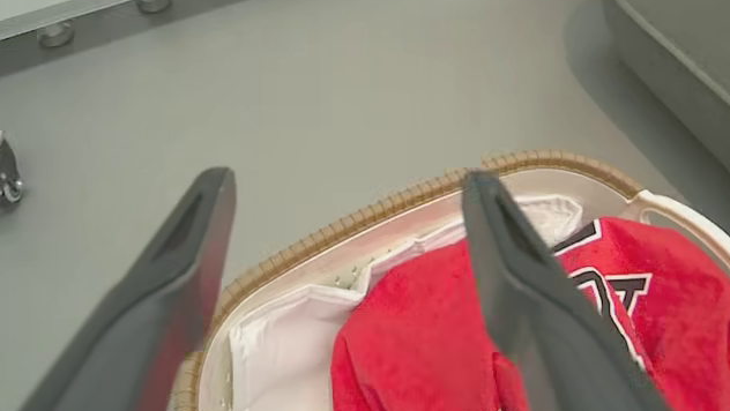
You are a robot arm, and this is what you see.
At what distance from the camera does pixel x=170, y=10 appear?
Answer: ~0.619 m
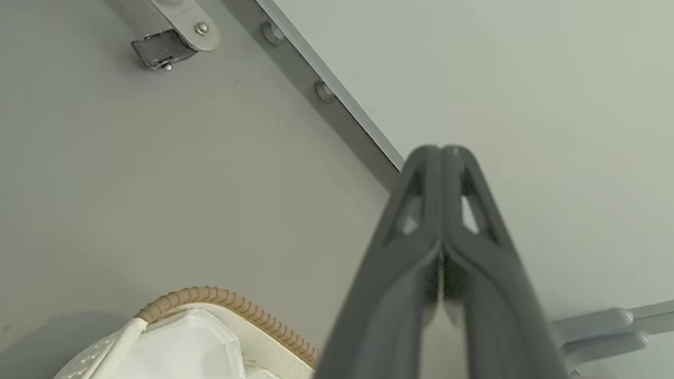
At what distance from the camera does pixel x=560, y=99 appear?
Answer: ~0.633 m
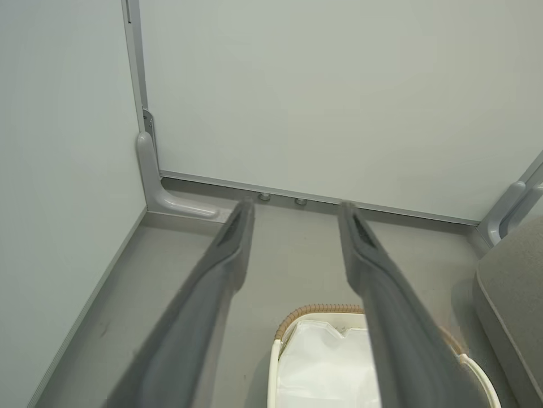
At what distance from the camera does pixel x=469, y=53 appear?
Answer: ~0.500 m
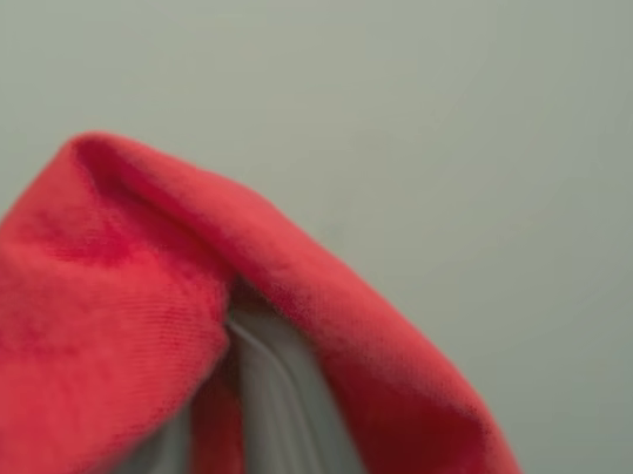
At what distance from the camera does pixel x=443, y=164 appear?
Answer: ~0.557 m
